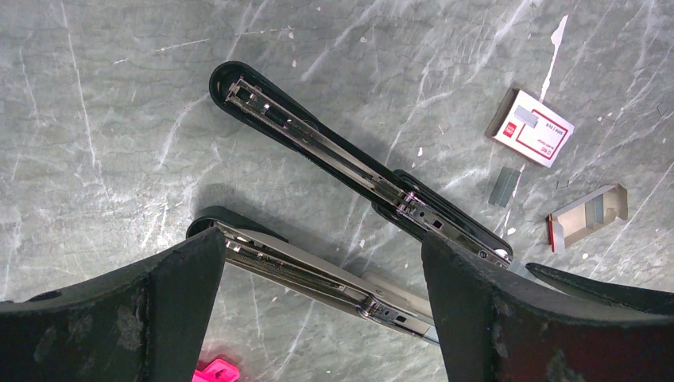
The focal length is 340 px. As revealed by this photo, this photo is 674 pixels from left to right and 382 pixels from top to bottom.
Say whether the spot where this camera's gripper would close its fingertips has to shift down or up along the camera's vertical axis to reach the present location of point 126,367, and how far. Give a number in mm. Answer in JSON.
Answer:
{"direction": "down", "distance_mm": 24}

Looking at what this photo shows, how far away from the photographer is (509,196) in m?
0.296

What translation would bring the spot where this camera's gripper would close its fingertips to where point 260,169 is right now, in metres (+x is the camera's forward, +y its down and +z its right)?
(0.078, -0.033, -0.044)

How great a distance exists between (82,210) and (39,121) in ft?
0.178

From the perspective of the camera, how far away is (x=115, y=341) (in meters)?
0.076

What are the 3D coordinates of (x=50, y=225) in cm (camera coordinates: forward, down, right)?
(20.3, 1.9, -17.1)

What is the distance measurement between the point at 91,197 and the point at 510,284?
0.225m

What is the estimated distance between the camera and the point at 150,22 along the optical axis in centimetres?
18.2

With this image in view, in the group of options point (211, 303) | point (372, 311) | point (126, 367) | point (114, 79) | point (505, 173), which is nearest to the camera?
point (126, 367)

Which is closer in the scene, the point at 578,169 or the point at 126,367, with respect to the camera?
the point at 126,367

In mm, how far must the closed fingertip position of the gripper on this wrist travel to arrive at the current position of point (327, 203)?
100

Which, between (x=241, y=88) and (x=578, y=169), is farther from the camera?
(x=578, y=169)

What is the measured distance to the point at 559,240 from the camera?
331mm

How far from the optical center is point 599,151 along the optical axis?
0.307 metres

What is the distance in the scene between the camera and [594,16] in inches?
10.13

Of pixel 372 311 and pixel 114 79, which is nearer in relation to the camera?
pixel 114 79

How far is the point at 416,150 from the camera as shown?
0.254m

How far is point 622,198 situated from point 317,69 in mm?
316

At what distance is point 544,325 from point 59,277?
26.4 cm

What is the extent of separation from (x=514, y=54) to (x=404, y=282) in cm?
19.8

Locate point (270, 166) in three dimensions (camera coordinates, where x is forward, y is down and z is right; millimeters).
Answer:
(228, -17, -43)

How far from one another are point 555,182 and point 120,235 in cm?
34.7

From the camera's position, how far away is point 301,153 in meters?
0.212

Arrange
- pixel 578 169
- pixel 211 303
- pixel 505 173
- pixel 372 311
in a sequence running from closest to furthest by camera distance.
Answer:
1. pixel 211 303
2. pixel 372 311
3. pixel 505 173
4. pixel 578 169

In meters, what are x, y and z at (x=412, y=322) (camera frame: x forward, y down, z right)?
(0.279, 0.106, 0.063)

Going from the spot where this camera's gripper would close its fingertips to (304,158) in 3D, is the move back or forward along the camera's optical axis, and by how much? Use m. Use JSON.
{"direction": "forward", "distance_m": 0.083}

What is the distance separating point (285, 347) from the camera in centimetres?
28.4
